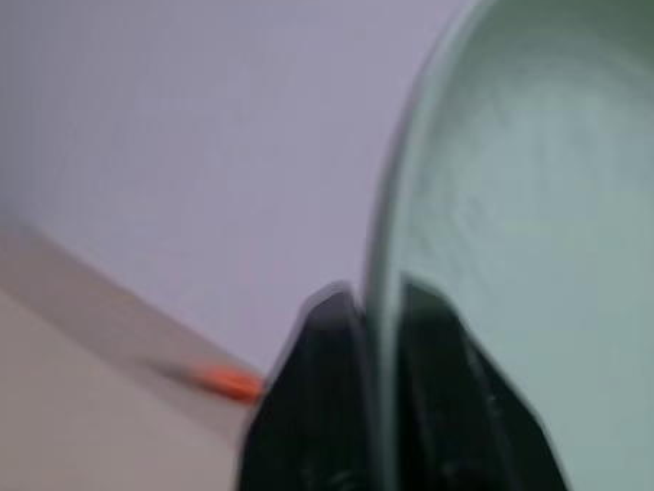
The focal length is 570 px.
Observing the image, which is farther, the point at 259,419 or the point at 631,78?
the point at 631,78

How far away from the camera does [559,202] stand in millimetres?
138

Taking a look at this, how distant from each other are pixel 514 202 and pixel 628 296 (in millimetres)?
47

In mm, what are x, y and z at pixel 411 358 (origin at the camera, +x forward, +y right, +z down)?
(70, 10, 14)

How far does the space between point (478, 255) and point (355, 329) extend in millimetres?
55

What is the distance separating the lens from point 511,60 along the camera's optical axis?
0.416 ft

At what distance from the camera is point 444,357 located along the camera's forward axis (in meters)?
0.070

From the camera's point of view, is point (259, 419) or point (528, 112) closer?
point (259, 419)

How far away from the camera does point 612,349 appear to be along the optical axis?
0.140 m

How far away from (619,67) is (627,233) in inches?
1.71

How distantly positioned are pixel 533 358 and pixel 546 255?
0.99 inches

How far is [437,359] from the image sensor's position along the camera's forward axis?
0.230 ft

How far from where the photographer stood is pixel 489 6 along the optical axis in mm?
115

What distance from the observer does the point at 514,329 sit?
0.392 feet

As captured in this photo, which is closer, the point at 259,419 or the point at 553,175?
the point at 259,419

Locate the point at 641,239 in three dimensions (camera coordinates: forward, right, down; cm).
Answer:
(15.6, 8.5, -0.2)

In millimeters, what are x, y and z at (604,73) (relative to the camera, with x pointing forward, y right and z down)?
(147, 70, -44)

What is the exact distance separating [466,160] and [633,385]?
7.5cm

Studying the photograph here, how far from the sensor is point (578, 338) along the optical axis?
13.3cm

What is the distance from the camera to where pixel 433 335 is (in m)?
0.073

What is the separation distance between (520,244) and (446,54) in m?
0.045
